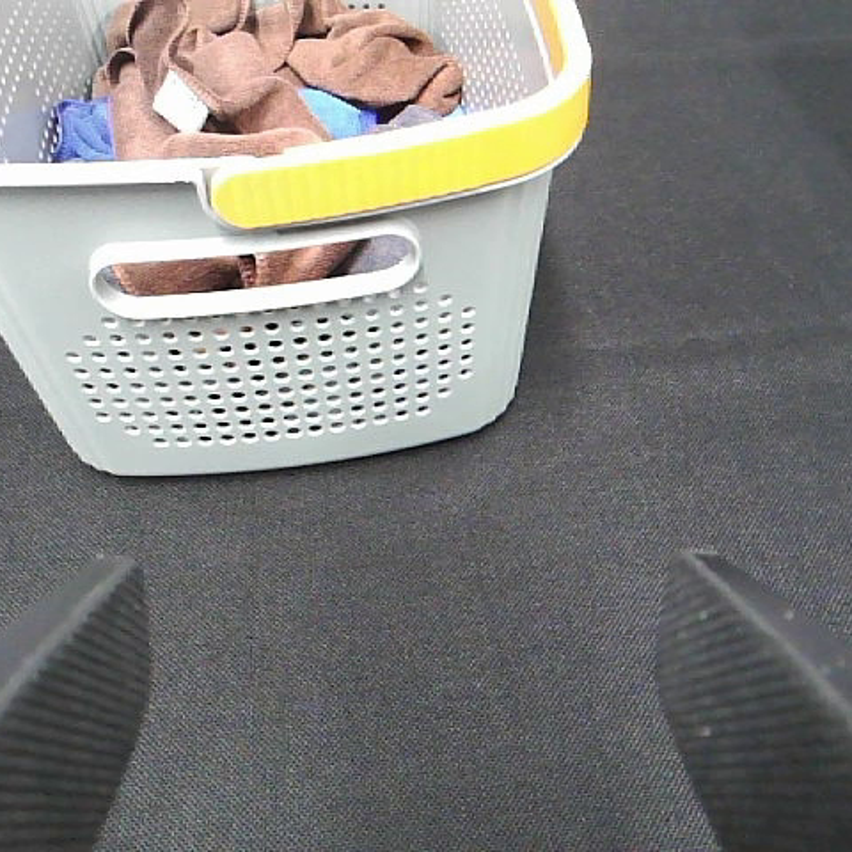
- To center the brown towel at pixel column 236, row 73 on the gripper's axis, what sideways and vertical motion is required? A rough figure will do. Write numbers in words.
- three inches to the left, two inches up
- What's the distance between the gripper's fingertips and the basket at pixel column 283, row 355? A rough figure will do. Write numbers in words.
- ten inches
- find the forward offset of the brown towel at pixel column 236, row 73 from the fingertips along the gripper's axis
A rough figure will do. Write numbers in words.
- seventeen inches
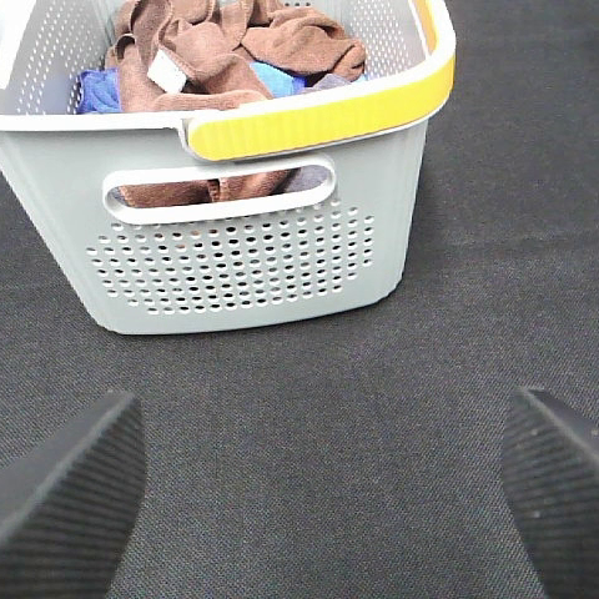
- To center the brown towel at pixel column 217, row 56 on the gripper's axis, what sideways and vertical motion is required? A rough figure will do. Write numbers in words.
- three inches to the left, two inches up
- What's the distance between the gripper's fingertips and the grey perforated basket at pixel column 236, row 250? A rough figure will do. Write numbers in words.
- ten inches
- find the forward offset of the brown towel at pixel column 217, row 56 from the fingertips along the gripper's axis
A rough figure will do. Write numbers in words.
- sixteen inches
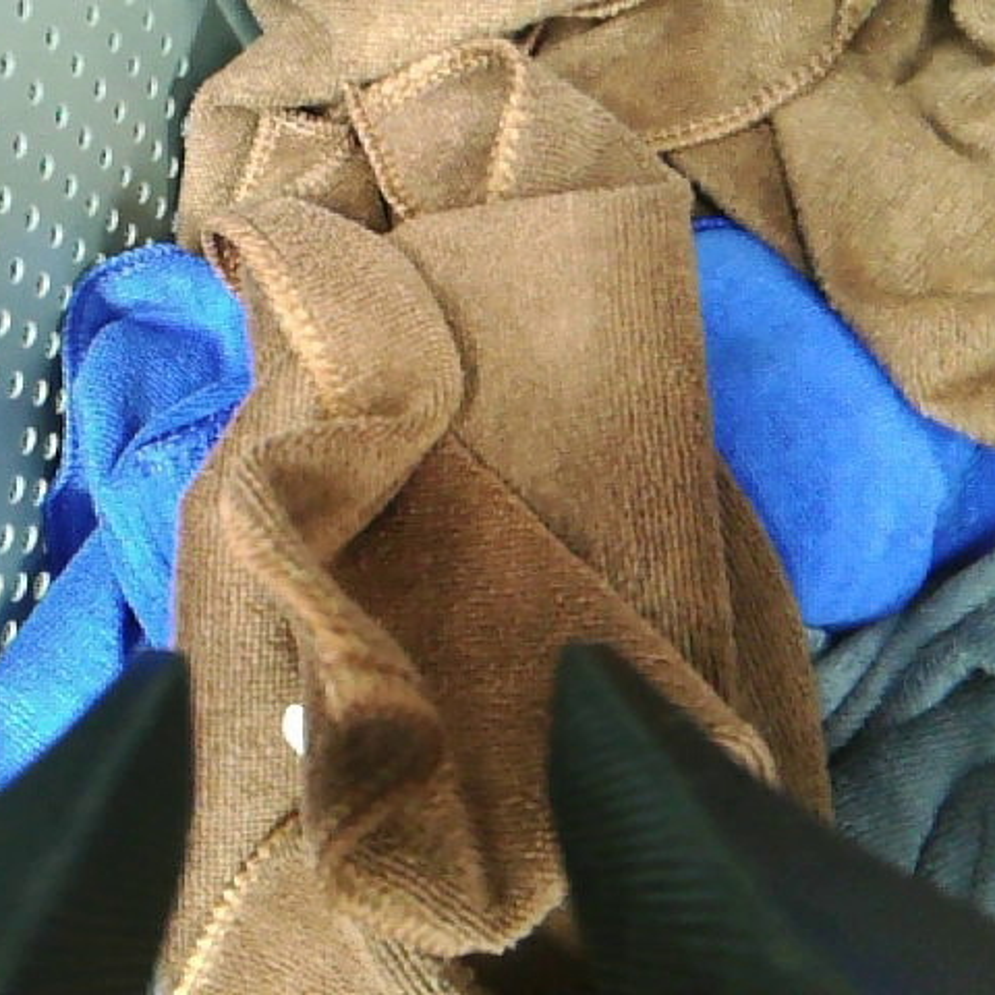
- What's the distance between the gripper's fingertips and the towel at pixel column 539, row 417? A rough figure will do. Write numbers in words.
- three inches
